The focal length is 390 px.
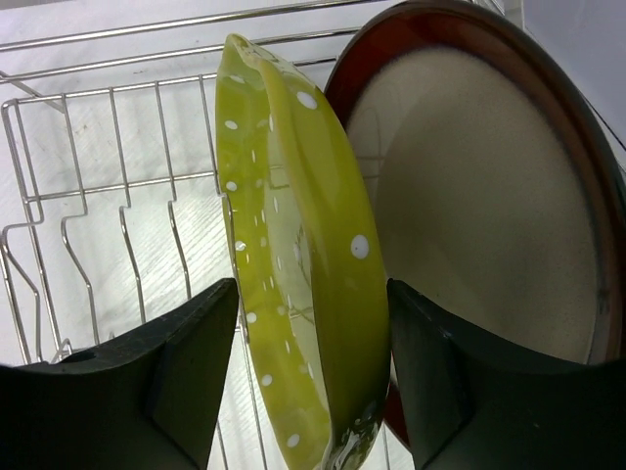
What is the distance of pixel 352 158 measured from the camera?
11.1 centimetres

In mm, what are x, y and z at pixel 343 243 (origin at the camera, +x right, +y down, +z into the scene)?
(9, 3, 103)

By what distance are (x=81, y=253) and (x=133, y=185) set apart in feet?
0.21

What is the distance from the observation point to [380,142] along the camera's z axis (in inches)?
7.56

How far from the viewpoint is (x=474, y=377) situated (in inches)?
2.64

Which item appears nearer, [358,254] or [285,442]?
[358,254]

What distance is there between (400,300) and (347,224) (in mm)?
36

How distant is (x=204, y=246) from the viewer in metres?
0.28

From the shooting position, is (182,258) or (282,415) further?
(182,258)

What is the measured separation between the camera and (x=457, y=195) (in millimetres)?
146

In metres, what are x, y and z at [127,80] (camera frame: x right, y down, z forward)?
(-0.128, -0.107, 0.269)

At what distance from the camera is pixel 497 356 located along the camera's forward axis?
0.241 ft

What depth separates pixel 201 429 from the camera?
0.346ft

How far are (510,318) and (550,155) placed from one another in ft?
0.18

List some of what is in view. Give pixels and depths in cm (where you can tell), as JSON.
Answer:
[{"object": "upright prongs", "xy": [126, 207], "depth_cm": 28.0}, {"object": "dark-red-rimmed plate", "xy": [469, 195], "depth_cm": 14.0}, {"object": "yellow-green plate", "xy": [293, 244]}]

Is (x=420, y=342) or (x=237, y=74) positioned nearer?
(x=420, y=342)

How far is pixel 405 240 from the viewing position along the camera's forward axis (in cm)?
18.5

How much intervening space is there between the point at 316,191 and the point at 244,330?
0.692ft
